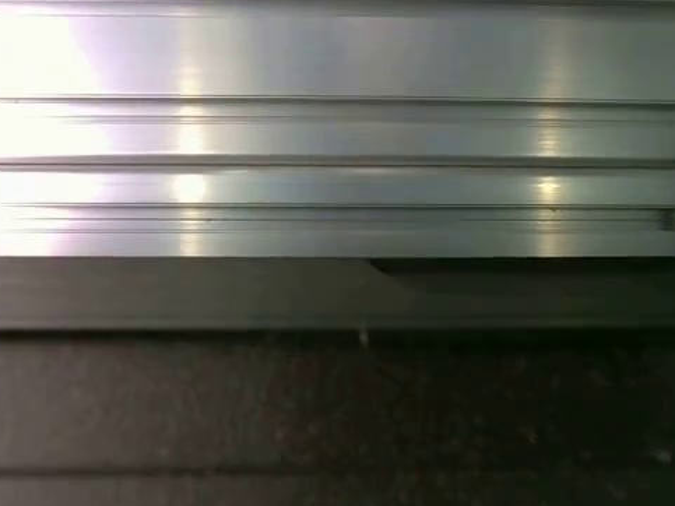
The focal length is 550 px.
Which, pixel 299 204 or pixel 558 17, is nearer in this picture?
pixel 558 17

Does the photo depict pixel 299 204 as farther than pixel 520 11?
Yes

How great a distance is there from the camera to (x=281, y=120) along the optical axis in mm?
213

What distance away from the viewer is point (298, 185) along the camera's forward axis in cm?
23.3

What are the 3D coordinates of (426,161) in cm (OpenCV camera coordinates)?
(3.7, -3.8, 22.5)

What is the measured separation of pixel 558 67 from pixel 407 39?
5.9cm

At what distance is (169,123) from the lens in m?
0.21

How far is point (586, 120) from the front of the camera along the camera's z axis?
0.22 metres

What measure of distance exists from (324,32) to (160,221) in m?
0.10

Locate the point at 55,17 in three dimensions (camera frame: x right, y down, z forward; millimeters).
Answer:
(-105, -88, 204)

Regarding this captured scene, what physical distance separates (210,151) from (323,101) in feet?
0.16

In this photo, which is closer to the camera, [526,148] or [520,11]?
[520,11]

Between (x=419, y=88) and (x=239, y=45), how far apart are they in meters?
0.07

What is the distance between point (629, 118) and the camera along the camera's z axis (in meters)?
0.22

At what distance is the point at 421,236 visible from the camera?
219 mm

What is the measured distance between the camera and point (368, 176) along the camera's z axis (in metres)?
0.23

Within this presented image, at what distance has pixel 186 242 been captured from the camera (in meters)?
0.23

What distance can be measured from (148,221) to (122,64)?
0.209ft

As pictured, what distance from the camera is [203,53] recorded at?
0.670 feet

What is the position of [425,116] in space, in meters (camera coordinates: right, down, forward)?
(0.035, -0.054, 0.215)

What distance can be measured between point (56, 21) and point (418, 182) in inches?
5.95
